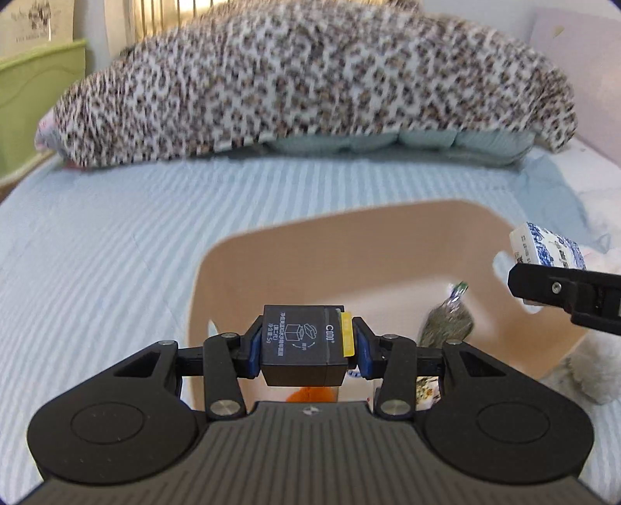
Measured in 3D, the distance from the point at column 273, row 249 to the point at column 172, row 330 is 15.1 centimeters.
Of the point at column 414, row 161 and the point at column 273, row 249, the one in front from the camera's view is the point at column 273, row 249.
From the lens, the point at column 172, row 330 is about 28.4 centimeters away.
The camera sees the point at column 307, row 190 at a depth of 50.5 centimeters.
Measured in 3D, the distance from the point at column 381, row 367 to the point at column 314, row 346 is 2.9 centimeters.
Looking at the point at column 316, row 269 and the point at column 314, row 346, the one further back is the point at column 316, row 269.
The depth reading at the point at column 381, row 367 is 9.6 centimeters.
